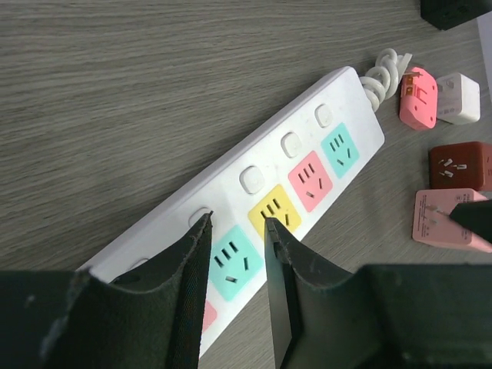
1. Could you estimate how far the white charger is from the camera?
Around 37.0 centimetres.
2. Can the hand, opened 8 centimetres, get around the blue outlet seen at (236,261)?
yes
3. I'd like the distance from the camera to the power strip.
That's 20.5 centimetres.
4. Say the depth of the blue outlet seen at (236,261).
About 18.1 centimetres.
